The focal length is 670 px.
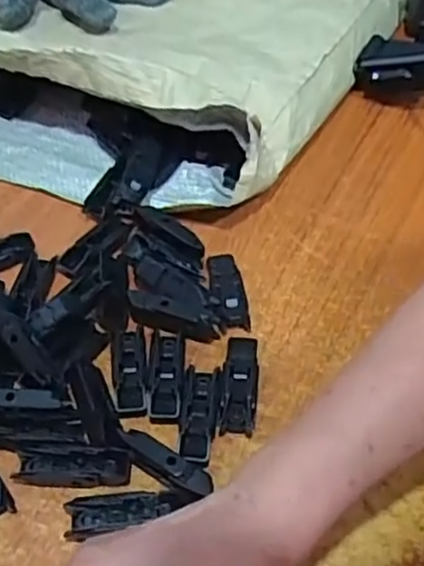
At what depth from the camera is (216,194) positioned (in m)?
0.54

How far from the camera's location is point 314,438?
29.2 centimetres

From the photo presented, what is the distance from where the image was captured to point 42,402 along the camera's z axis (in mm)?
390

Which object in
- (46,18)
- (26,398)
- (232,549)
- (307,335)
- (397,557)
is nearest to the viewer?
(232,549)

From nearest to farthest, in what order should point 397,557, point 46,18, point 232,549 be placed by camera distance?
point 232,549 < point 397,557 < point 46,18

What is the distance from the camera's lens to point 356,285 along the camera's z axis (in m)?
0.48

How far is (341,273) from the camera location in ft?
1.59

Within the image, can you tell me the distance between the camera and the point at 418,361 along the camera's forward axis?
0.30 metres

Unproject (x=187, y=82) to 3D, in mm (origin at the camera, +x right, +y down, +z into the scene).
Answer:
(-19, -144, 513)

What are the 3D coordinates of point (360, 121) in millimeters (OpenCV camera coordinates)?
(122, -133, 602)

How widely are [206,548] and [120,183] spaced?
0.32 metres

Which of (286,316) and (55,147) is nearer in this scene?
(286,316)

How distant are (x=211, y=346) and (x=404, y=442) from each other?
176 mm

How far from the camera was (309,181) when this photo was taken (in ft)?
1.81

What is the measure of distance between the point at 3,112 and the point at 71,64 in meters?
0.11

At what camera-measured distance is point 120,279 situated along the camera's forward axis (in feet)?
1.55

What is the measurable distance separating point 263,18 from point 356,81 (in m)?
0.10

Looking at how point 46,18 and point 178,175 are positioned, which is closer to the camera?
point 178,175

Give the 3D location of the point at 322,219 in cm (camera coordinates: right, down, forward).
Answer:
(8.2, -4.7, 52.7)

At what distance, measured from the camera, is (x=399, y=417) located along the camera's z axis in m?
0.29

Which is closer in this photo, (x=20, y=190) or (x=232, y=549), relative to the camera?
(x=232, y=549)

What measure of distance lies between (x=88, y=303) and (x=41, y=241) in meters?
0.11

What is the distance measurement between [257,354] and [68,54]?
274 mm
